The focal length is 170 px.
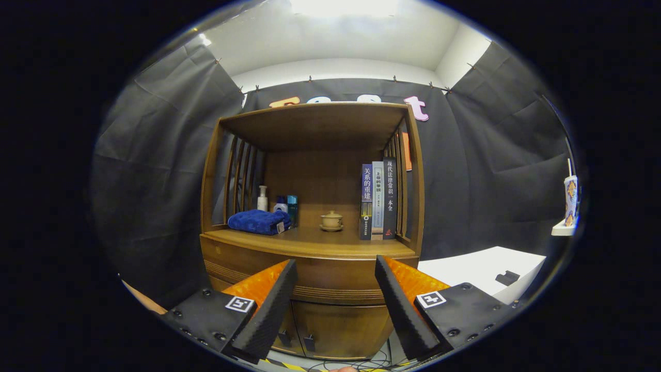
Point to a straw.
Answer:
(569,167)

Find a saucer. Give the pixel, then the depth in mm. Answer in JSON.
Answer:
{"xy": [332, 229], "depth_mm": 601}

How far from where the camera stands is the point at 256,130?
52.8 centimetres

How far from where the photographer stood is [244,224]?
0.481 m

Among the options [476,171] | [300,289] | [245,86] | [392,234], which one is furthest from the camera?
[245,86]

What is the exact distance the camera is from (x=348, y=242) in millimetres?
443

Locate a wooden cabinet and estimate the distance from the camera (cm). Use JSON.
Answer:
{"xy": [310, 248], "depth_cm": 37.1}

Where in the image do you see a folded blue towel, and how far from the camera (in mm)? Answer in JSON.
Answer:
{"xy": [259, 221], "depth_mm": 480}

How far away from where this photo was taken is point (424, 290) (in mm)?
76

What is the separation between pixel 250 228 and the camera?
0.474 meters

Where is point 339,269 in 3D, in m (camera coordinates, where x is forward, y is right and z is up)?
(0.308, 0.010, -0.178)

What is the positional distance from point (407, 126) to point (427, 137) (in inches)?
33.30

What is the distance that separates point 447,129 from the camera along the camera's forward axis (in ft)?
3.275

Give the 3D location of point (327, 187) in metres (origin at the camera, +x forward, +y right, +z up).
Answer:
(0.723, -0.030, 0.024)

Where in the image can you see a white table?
[483,269]

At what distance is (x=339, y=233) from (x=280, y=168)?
448 mm

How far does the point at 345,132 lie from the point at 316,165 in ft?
0.800

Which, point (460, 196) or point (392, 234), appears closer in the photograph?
point (392, 234)

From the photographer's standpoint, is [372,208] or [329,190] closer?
[372,208]

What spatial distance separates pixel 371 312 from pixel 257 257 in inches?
12.12

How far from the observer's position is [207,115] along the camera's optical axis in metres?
0.891

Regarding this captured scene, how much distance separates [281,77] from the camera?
1230 millimetres
